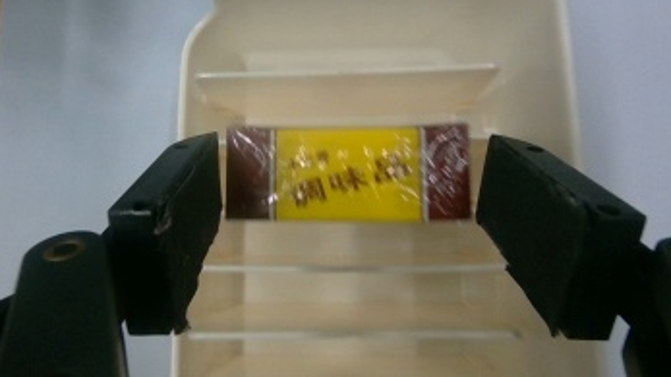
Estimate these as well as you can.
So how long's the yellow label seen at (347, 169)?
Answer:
3.4 cm
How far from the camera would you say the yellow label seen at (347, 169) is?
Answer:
10.0 cm
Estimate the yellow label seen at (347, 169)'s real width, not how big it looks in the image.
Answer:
2.1 cm
